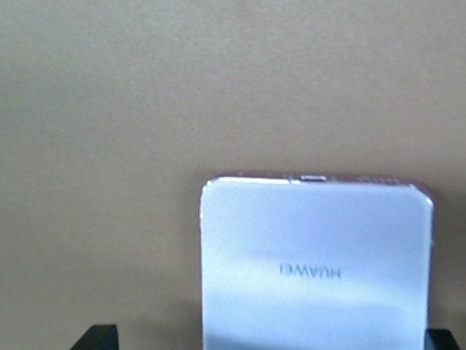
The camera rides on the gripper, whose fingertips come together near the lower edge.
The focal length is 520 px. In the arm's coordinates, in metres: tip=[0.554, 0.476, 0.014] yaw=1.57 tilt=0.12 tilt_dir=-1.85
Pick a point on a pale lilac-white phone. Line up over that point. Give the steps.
Pale lilac-white phone: pixel (316, 307)
Where the gripper would land: (279, 332)
Error right in the picture ≈ 0.012 m
Error up in the picture ≈ 0.009 m
Picture right, in the arm's axes = (cos(yaw), sin(yaw)) = (cos(1.57), sin(1.57)) = (0.001, 1.000)
Picture up, in the arm's axes = (-sin(yaw), cos(yaw)) = (-1.000, 0.001)
Move = error right × picture right + error up × picture up = 0.012 × (0.001, 1.000) + 0.009 × (-1.000, 0.001) = (-0.009, 0.012) m
Goal = tip + move = (0.554, 0.476) + (-0.009, 0.012) = (0.545, 0.488) m
Distance to move = √((-0.009)² + 0.012²) = 0.015 m
Lined up before moving (within 0.02 m)? 0.015 < 0.02, so yes
